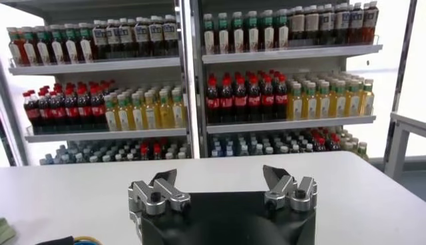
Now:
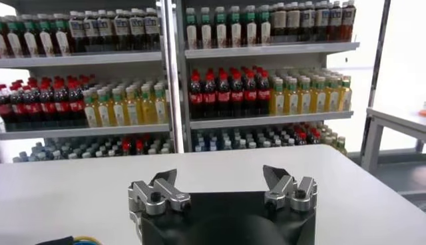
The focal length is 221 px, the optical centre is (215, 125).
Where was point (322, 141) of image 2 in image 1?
[342, 147]
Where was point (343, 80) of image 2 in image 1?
[365, 83]
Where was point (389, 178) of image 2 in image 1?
[415, 187]
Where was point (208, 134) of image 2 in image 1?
[224, 139]
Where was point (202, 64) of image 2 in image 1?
[219, 69]
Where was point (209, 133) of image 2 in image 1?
[225, 137]
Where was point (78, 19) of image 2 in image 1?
[101, 28]
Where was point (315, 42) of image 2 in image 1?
[334, 45]
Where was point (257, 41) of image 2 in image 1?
[275, 45]
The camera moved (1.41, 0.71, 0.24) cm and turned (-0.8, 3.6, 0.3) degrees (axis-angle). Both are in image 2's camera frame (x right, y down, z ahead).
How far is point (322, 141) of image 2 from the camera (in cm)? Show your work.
Same point in image 1: (342, 147)
Lens distortion: small
Without the rotation = (342, 147) rotated by (0.8, -3.6, -0.3) degrees = (324, 143)
Disparity in x = 324 - 322 = 2 px, too small to triangulate
Estimated depth ≈ 124.9 cm
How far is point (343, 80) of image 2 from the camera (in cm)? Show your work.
Same point in image 1: (365, 83)
Lens distortion: small
Without the rotation = (365, 83) rotated by (0.8, -3.6, -0.3) degrees = (346, 81)
Disparity in x = 346 - 343 = 3 px, too small to triangulate
Estimated depth ≈ 115.3 cm
